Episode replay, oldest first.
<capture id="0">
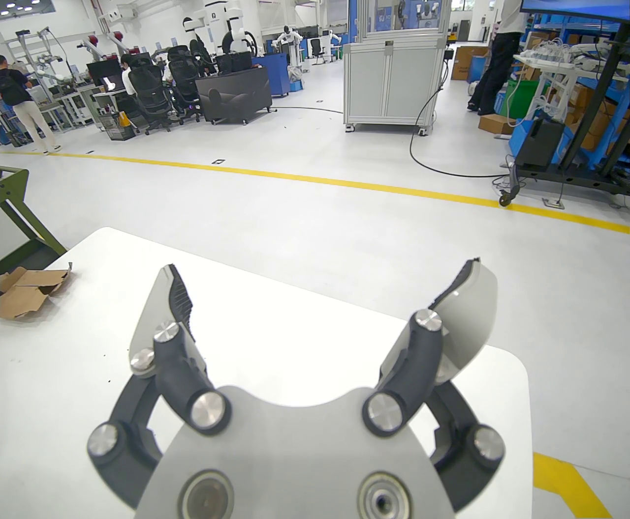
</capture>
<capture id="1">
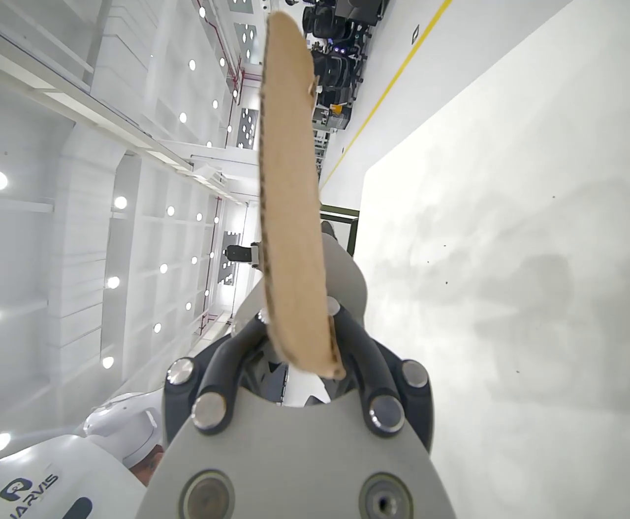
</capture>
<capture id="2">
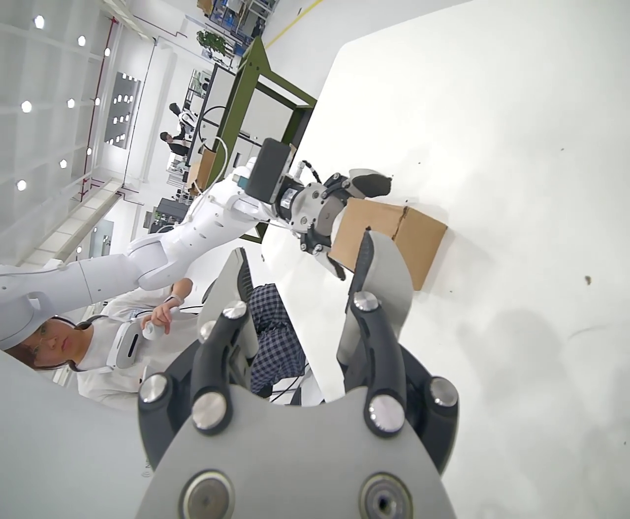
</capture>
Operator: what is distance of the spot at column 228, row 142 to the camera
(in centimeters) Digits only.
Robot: 88
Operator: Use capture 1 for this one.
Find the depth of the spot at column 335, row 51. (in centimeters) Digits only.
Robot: 328
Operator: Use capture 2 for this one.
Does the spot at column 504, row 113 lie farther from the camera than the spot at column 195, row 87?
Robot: No
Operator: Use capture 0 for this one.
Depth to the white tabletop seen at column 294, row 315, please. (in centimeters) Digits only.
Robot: 40
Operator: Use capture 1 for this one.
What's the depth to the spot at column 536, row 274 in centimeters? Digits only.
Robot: 19
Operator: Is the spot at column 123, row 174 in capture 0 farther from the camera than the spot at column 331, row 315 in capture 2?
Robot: Yes
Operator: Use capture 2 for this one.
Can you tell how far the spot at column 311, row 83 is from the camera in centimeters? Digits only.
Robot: 206
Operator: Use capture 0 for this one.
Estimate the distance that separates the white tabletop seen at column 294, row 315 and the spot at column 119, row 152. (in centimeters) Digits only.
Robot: 359
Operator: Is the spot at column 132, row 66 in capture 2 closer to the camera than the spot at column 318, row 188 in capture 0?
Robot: No
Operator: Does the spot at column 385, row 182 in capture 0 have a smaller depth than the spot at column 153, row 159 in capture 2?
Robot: Yes
